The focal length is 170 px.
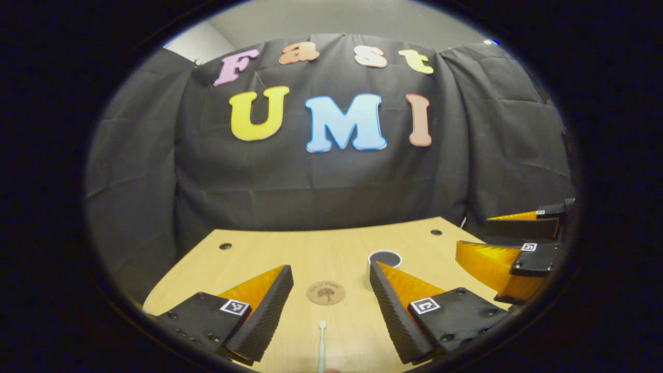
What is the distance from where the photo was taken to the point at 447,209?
68.8 centimetres

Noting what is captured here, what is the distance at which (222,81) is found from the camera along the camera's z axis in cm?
46.3

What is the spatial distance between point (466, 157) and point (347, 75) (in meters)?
0.730

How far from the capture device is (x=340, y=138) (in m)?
0.556

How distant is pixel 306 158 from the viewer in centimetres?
57.1

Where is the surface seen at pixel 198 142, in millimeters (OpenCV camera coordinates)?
(-550, -217, 496)

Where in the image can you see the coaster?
[325, 293]

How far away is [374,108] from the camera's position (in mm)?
537

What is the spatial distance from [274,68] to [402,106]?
55.6cm

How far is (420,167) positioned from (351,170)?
297 millimetres

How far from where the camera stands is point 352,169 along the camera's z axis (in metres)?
0.598

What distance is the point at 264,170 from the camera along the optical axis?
1.850ft

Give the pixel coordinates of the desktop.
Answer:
[248, 259]

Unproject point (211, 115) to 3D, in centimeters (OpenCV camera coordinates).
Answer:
(-49.7, -34.4, 48.7)

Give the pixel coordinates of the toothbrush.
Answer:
[322,346]

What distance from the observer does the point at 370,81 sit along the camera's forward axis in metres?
0.509

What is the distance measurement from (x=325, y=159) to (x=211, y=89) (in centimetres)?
66.2
